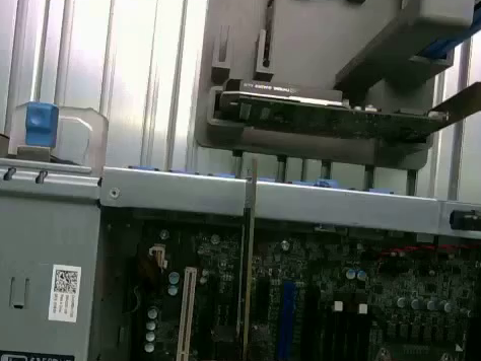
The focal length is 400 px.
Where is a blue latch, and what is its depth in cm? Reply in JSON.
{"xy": [42, 124], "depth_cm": 30.6}
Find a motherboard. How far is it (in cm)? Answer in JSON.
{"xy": [372, 303], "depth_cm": 34.0}
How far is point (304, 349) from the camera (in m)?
0.335
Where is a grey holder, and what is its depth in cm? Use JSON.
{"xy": [300, 28], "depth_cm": 34.8}
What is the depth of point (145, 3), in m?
0.348
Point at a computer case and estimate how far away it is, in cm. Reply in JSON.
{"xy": [321, 201], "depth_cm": 18.5}
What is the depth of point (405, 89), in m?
0.354
